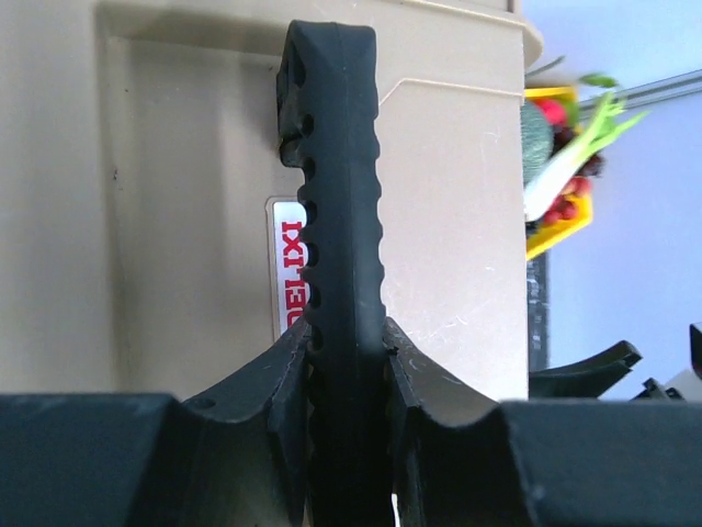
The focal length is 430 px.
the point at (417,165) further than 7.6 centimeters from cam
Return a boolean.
true
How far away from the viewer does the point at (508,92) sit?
0.181 meters
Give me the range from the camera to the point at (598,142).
0.647 meters
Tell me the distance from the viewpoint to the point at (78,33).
0.130 meters
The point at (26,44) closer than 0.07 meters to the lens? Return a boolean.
false
